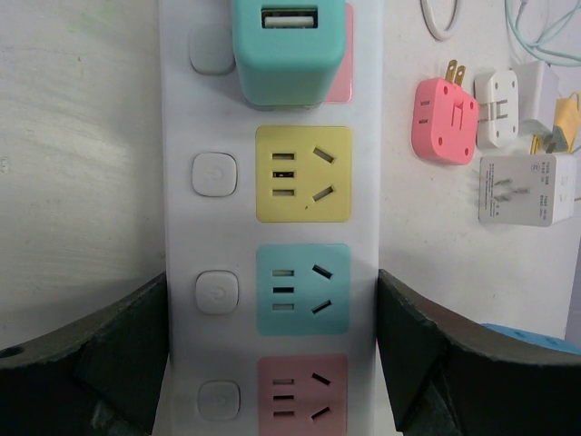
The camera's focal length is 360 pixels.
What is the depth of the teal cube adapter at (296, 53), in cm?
8.8
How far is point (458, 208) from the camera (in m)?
0.302
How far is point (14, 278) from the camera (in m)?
0.117
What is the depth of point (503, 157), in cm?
30.5
